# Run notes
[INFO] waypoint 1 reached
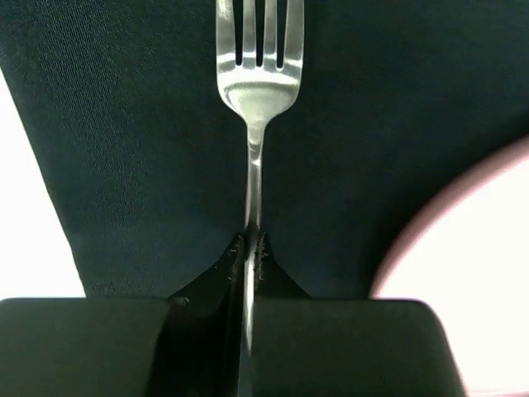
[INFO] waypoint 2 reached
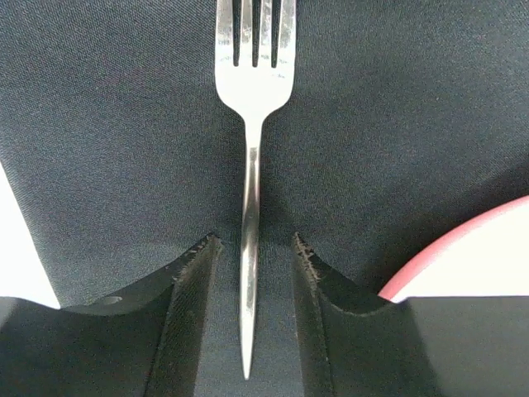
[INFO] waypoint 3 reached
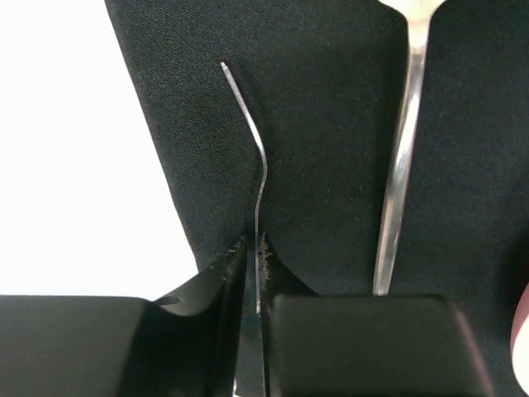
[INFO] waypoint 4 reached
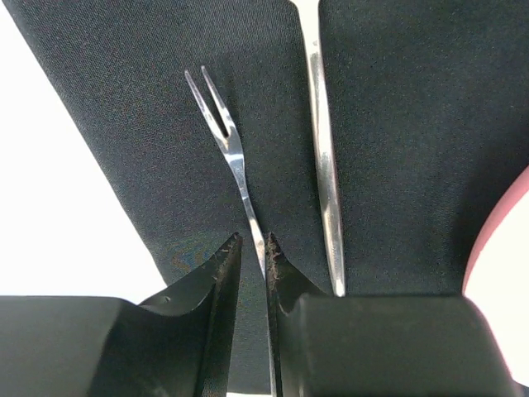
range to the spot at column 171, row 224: 152 millimetres
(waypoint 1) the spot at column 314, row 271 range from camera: 168 millimetres
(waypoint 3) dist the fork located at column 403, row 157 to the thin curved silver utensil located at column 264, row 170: 51 millimetres
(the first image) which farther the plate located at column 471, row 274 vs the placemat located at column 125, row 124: the plate
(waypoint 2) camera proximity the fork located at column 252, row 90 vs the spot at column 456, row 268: the fork located at column 252, row 90
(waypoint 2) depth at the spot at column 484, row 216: 127 millimetres
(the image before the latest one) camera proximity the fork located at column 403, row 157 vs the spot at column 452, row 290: the fork located at column 403, row 157
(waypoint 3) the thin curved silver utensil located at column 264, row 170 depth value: 127 millimetres
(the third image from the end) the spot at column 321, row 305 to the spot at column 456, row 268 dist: 108 millimetres
